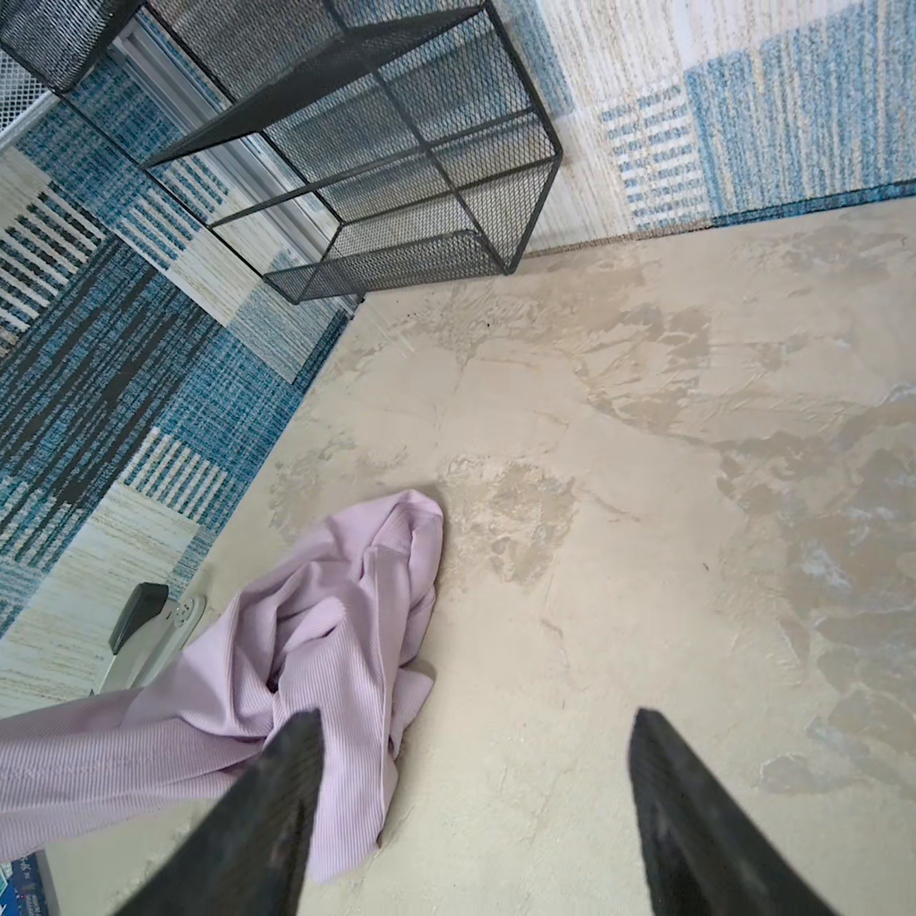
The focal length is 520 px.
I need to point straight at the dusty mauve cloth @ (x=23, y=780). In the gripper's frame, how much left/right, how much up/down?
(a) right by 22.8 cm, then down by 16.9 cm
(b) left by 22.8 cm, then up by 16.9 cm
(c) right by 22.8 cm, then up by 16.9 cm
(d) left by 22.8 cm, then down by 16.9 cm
d
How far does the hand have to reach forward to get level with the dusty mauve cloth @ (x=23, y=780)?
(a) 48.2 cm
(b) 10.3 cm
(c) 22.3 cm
b
